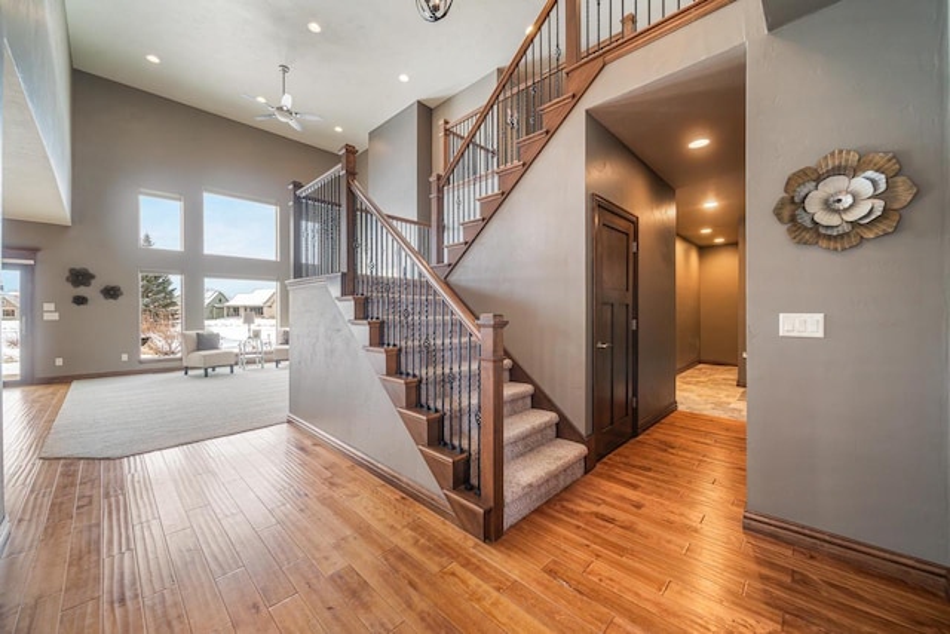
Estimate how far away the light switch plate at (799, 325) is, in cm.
196.9
